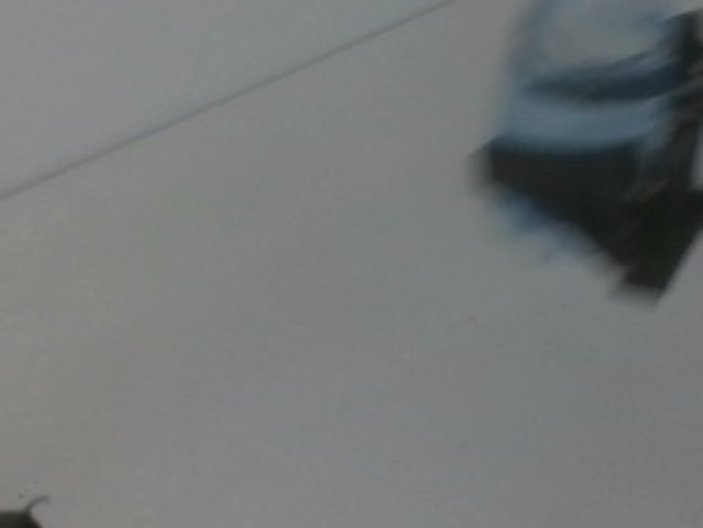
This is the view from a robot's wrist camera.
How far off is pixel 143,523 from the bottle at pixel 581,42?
about 0.273 metres
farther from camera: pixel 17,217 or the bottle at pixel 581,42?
pixel 17,217
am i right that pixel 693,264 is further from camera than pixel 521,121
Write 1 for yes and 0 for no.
1
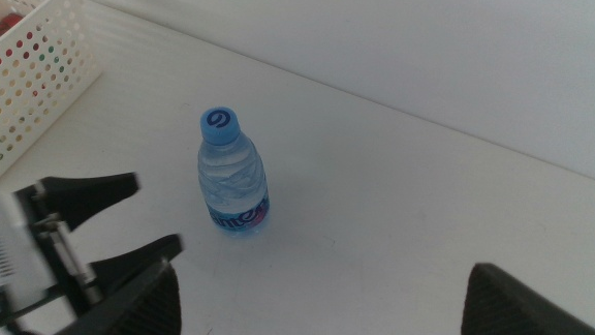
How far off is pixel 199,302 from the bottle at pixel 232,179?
about 0.135 metres
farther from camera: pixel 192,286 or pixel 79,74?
pixel 79,74
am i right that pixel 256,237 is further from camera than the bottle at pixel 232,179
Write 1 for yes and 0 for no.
1
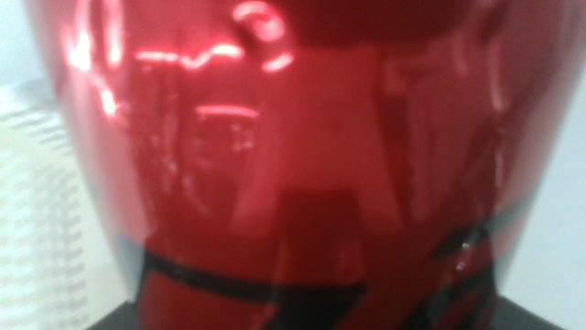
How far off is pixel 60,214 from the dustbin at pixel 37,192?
about 0.026 metres
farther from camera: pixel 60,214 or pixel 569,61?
pixel 569,61
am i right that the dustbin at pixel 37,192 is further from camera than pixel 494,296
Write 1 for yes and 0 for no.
1
